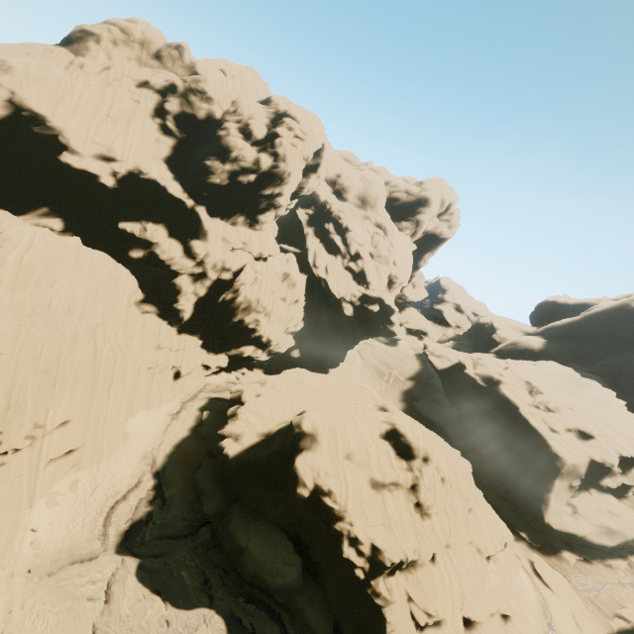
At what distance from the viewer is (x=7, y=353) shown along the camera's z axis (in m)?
20.8

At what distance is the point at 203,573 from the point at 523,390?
166ft

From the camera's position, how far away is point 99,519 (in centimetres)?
2222

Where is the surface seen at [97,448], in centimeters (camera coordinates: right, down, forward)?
(-1795, 1074, 2594)

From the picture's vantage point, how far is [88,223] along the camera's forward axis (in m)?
37.8

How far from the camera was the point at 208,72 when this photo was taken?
44.4 meters

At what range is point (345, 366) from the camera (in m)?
73.1

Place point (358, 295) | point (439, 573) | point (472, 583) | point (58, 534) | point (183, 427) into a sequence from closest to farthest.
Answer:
1. point (58, 534)
2. point (439, 573)
3. point (472, 583)
4. point (183, 427)
5. point (358, 295)

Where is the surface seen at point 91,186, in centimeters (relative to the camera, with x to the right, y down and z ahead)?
(-2610, -1509, 3672)

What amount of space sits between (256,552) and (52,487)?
1506cm

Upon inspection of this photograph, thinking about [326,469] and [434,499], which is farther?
[434,499]

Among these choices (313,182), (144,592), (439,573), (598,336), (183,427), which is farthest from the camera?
(598,336)

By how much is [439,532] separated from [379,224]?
56427 millimetres

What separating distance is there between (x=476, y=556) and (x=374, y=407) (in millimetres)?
15004

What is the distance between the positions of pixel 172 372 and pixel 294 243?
37370mm

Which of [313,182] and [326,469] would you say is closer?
[326,469]

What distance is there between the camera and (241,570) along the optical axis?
21.6 meters

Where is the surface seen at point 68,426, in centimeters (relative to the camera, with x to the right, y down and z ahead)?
(-1772, 782, 2264)

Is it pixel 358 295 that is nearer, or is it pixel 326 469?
pixel 326 469

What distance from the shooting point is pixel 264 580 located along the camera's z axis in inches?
824

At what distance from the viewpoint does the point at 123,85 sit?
39.4m

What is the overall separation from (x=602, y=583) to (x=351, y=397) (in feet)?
107

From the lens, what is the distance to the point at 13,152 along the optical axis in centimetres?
3372
